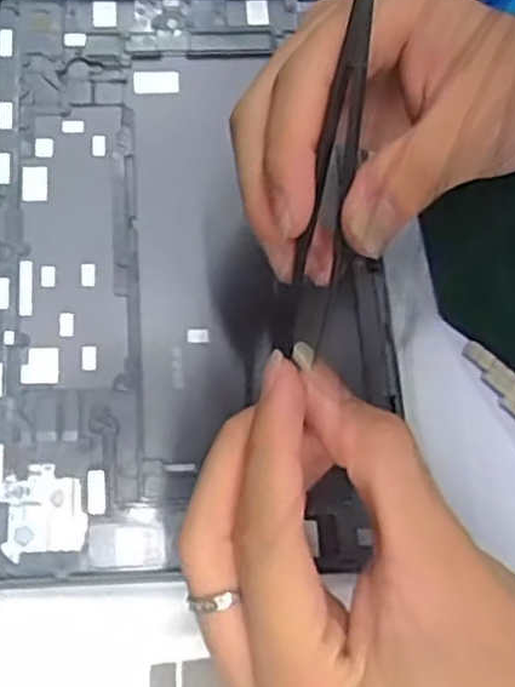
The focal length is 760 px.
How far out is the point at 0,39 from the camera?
12.45 inches

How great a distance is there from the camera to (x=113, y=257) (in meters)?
0.31

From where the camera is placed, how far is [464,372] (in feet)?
1.10

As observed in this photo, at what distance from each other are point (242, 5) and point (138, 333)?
0.16m

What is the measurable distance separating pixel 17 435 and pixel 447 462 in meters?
0.17

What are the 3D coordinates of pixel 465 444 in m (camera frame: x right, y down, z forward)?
(0.081, 0.037, 0.335)

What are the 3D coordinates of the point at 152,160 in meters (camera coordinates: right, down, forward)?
(-0.046, -0.080, 0.322)

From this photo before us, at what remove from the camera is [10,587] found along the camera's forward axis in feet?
0.94

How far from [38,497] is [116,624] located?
0.05m

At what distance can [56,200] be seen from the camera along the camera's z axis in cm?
31.4

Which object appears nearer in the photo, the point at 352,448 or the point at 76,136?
the point at 352,448

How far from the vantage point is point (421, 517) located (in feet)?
0.74

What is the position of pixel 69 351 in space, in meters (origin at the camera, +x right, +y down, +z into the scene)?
(-0.076, 0.003, 0.306)

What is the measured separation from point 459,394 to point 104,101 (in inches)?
7.66

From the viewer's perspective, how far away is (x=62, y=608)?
291mm

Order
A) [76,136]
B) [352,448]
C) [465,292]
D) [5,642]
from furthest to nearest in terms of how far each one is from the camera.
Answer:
[465,292], [76,136], [5,642], [352,448]

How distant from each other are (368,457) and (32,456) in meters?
0.14

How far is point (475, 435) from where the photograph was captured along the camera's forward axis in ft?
1.10

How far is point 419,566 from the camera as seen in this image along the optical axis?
0.22 m

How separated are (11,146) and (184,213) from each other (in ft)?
0.27

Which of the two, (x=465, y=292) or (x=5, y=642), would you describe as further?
(x=465, y=292)

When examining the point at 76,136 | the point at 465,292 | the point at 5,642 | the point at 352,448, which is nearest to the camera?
the point at 352,448

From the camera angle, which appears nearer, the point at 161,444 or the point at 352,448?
the point at 352,448
